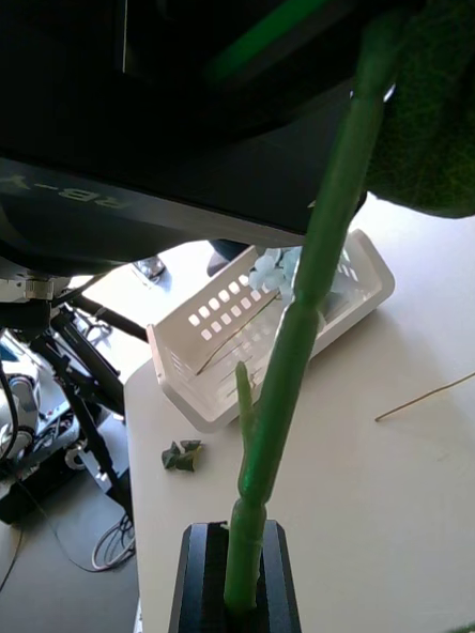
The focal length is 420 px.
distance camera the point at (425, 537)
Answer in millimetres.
371 mm.

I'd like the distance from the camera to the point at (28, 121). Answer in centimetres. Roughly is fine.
7 cm.

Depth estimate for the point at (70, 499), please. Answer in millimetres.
2101 mm.

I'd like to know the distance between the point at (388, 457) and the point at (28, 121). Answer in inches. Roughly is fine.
18 in.

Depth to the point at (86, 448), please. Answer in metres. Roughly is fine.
2.07 m.

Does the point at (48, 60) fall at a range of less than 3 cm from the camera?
No.

